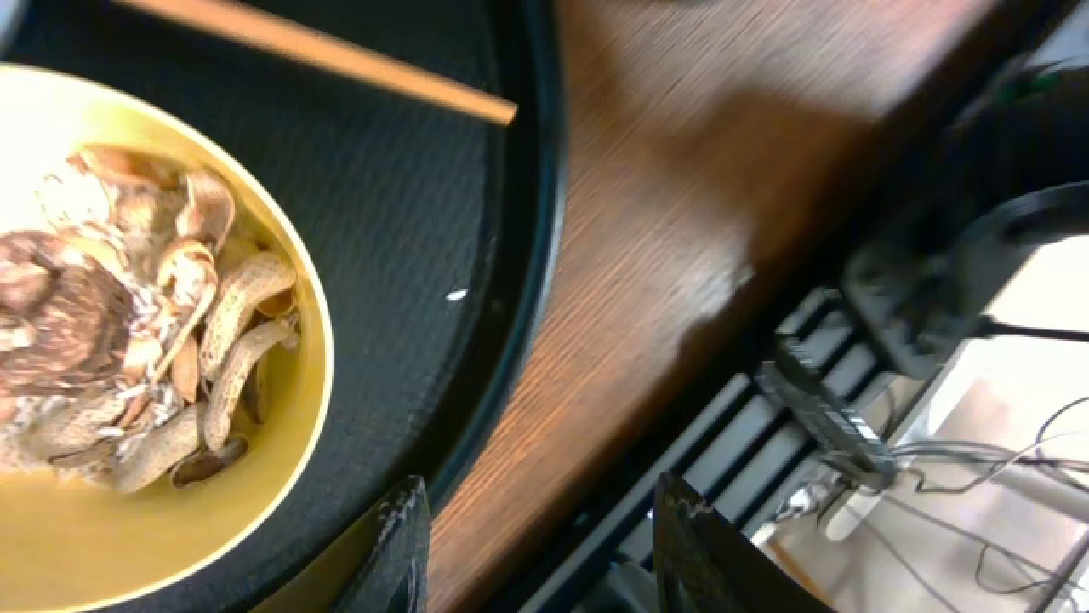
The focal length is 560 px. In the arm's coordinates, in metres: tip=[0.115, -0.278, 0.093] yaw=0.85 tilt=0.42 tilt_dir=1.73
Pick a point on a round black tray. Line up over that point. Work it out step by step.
Round black tray: at (417, 189)
Going straight down, the gripper lands at: (463, 364)
Error right in the picture ≈ -0.014 m
Error up in the picture ≈ 0.060 m
Picture right, in the arm's axes = (cos(yaw), sin(yaw)) = (cos(0.85), sin(0.85)) = (0.660, 0.751)
Picture up, in the arm's axes = (-sin(yaw), cos(yaw)) = (-0.751, 0.660)
Move = error right × picture right + error up × picture up = -0.014 × (0.660, 0.751) + 0.060 × (-0.751, 0.660) = (-0.054, 0.029) m
Goal = tip + move = (0.115, -0.278) + (-0.054, 0.029) = (0.061, -0.249) m
Distance to move = √((-0.054)² + 0.029²) = 0.061 m
Lined up already (within 0.02 m)? 0.061 ≥ 0.02, so no
